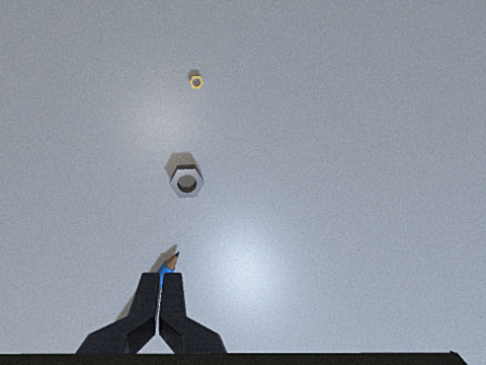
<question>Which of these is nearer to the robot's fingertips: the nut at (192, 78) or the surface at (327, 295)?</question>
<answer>Looks like the nut at (192, 78).</answer>
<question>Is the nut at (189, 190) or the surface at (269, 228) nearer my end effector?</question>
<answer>The nearer one: the nut at (189, 190).</answer>
